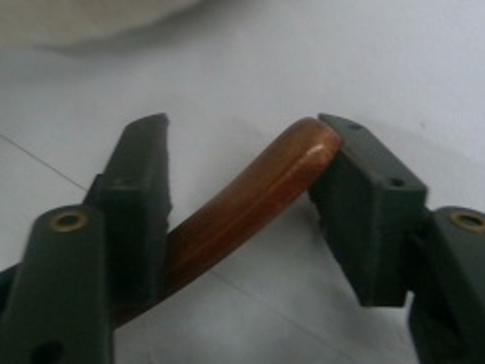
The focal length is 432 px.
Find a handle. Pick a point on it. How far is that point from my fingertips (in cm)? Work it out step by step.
Where the fingertips would meet: at (237, 151), depth ~ 11.2 cm
Handle: at (250, 202), depth ~ 8.2 cm
Forward = object depth - fingertip depth = 8.2 - 11.2 = -3.0 cm
Right of the fingertips ~ 0.0 cm
Down from the fingertips ~ 0.8 cm
Straight-line distance = sqrt(forward**2 + right**2 + down**2) = sqrt((-3.0)**2 + 0.0**2 + 0.8**2) = 3.1 cm
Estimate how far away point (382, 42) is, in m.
0.12
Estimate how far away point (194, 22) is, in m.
0.14
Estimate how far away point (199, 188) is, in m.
0.12
